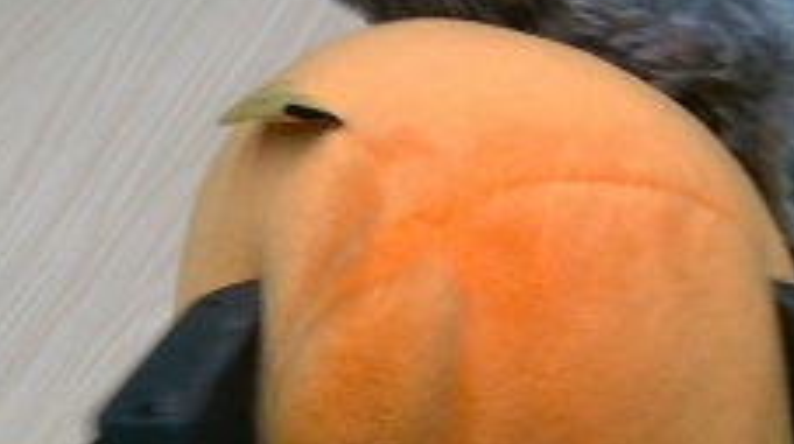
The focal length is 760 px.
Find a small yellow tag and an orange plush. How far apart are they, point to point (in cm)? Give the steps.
Small yellow tag: pixel (278, 103), depth ≈ 9.9 cm
Orange plush: pixel (498, 225), depth ≈ 8.2 cm
Difference across the image ≈ 3.2 cm
Depth difference = 9.9 − 8.2 = 1.7 cm
Total distance = √(difference across the image² + depth difference²) = √(3.2² + 1.7²) = 3.6 cm
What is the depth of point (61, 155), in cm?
31.5
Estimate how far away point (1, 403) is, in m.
0.231
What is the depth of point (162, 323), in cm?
24.1
